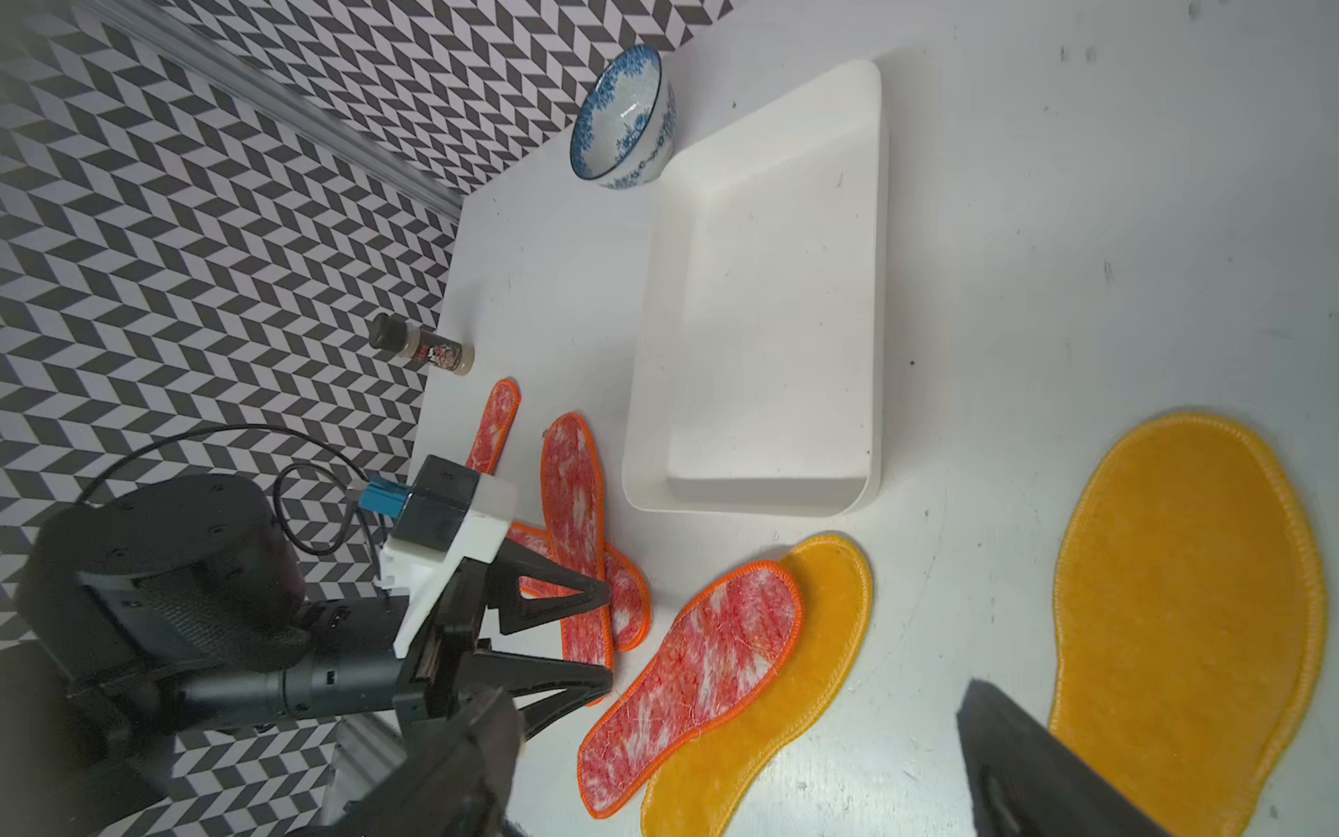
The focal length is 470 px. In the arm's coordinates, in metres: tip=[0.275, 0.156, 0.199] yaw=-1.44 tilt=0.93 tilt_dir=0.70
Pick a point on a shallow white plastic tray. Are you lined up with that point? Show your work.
Shallow white plastic tray: pixel (755, 408)
Going straight down, the gripper lands at: (915, 632)
Error right in the image ≈ -0.088 m
Error up in the image ≈ 0.129 m
Image right, in the arm's axes = (cos(yaw), sin(yaw)) = (cos(-1.44), sin(-1.44)) = (0.130, -0.991)
Image up, in the arm's axes = (-sin(yaw), cos(yaw)) = (0.991, 0.130)
Move = error right × image right + error up × image up = -0.088 × (0.130, -0.991) + 0.129 × (0.991, 0.130) = (0.116, 0.104) m
New position = tip + move = (0.275, 0.156) + (0.116, 0.104) = (0.391, 0.260) m
Length of the move = √(0.116² + 0.104²) = 0.156 m
Lined up (within 0.02 m)? 0.156 ≥ 0.02, so no
